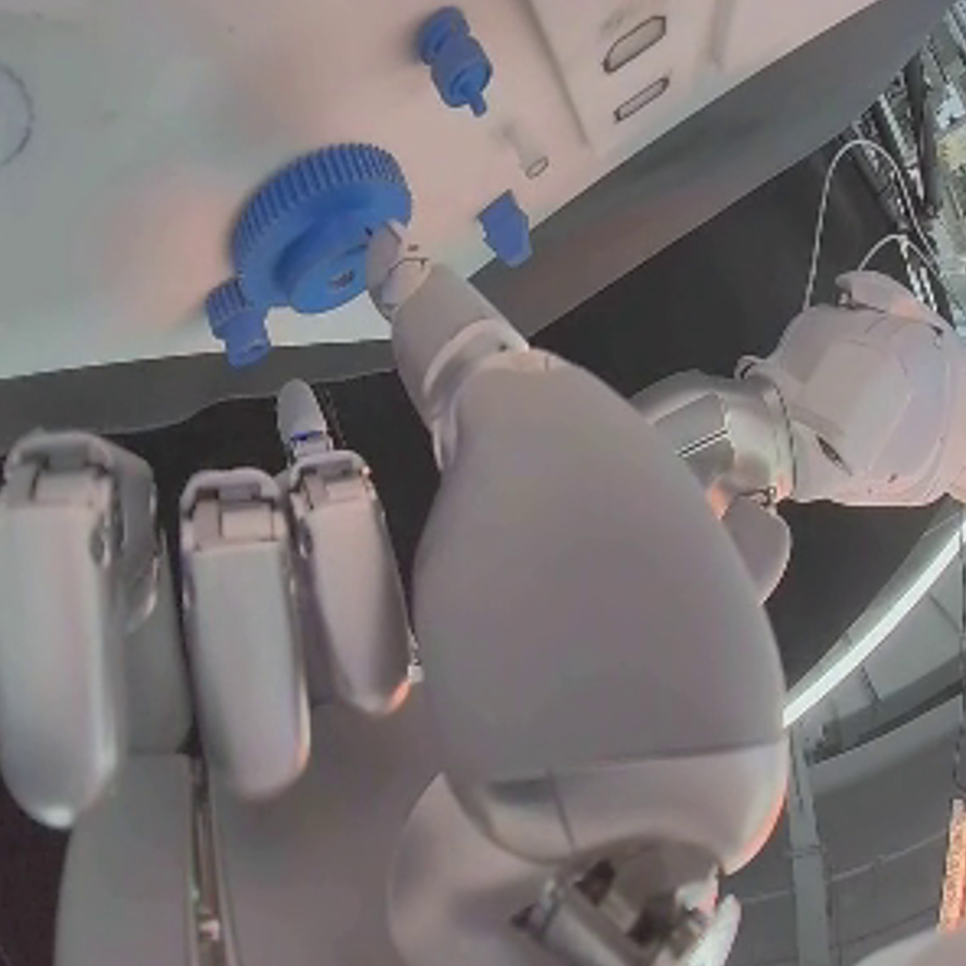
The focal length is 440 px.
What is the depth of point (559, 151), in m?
0.184
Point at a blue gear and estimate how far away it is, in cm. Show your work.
Position in the image: (301, 243)
Edges: (241, 291), (400, 171)
Apparent size = √((400 − 241)² + (291 − 171)²) = 199 px
Physical size ≈ 5.8 cm
Distance from the camera = focal length × physical size / apparent size = 440 × 5.8 / 199 = 12.8 cm
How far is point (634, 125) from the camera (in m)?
0.171
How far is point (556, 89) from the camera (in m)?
0.138
